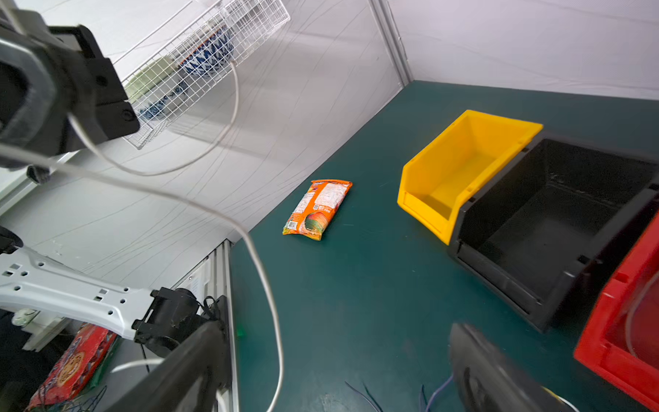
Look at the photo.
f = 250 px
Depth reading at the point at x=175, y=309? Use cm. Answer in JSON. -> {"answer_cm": 41.3}
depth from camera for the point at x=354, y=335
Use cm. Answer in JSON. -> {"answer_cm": 36.4}
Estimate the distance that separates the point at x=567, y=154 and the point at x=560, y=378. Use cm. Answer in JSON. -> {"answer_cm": 23.0}
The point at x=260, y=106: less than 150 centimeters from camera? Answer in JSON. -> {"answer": true}
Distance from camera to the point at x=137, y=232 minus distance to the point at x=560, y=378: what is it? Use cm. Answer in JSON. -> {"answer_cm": 42.7}
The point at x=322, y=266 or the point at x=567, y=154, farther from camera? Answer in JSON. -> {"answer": "point at x=322, y=266"}
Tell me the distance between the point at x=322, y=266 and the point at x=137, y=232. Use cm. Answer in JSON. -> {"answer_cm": 52.8}
